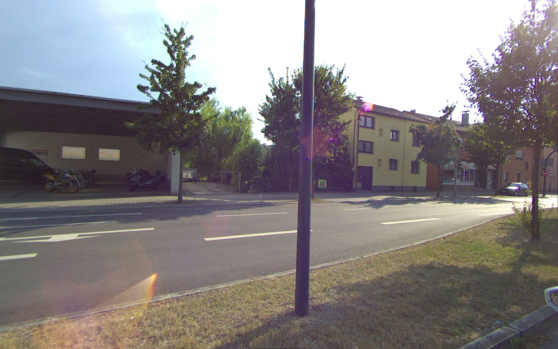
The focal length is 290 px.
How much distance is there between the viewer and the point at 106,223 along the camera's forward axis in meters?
8.13

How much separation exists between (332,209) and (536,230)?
6.75 meters

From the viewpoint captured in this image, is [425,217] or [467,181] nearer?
[425,217]

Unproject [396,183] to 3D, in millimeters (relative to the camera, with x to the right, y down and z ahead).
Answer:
(11615, 642, 28738)

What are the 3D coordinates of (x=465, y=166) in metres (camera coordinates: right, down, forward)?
(23.10, -1.23, 35.87)

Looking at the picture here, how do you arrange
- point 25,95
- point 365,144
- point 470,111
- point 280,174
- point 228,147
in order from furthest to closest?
point 228,147 → point 365,144 → point 280,174 → point 25,95 → point 470,111

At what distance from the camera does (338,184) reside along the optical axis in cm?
2520

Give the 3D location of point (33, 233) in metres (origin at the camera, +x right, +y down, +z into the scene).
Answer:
(-5.78, 1.27, 6.68)

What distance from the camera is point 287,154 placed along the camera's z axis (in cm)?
2872

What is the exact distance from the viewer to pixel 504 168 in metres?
40.0

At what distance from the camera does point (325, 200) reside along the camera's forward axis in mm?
16895

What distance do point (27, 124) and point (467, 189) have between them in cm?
4478

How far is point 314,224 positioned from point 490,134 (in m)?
5.00

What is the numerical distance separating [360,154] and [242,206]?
16.1 m

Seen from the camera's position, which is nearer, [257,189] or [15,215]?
[15,215]

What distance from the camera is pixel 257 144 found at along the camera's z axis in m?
26.0

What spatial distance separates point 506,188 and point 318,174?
76.0 ft

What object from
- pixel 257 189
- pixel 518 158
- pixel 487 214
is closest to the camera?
pixel 487 214

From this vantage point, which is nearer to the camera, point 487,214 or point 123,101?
point 487,214

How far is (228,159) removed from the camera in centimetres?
2900

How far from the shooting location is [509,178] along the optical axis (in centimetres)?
4081

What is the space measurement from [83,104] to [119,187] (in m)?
6.34

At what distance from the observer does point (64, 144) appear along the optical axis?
100ft
